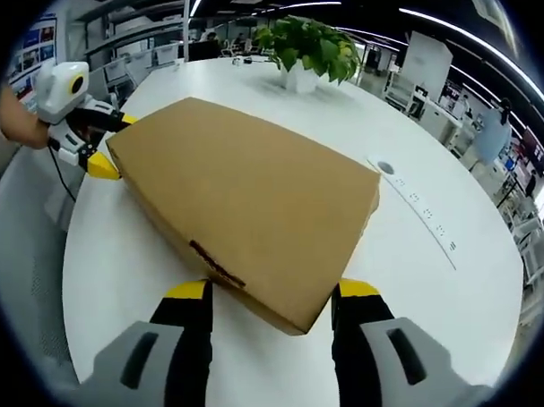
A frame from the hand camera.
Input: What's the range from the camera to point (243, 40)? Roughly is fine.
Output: It's 161 inches away.
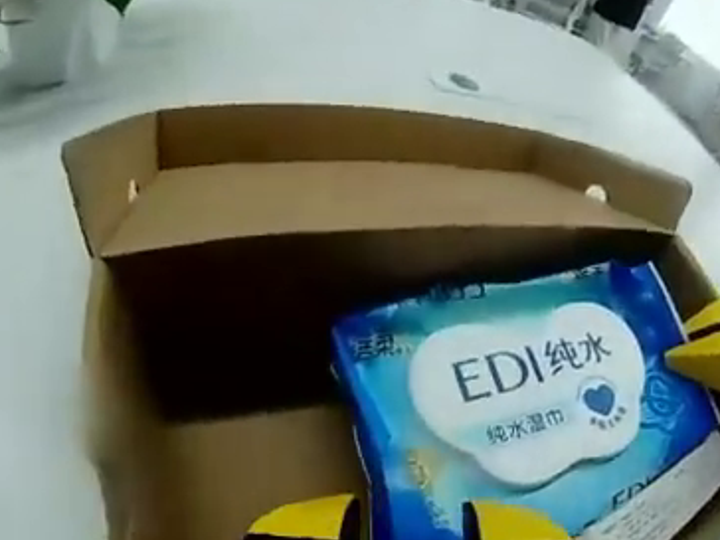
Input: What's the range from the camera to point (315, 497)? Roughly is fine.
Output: It's 6 inches away.
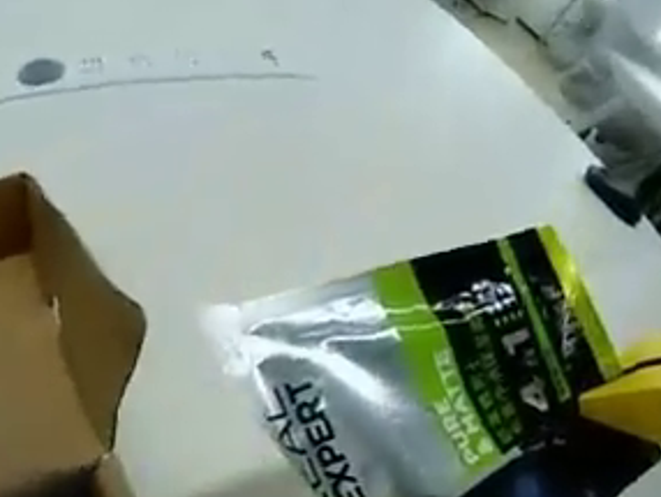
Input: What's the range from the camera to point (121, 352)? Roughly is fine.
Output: It's 4 inches away.
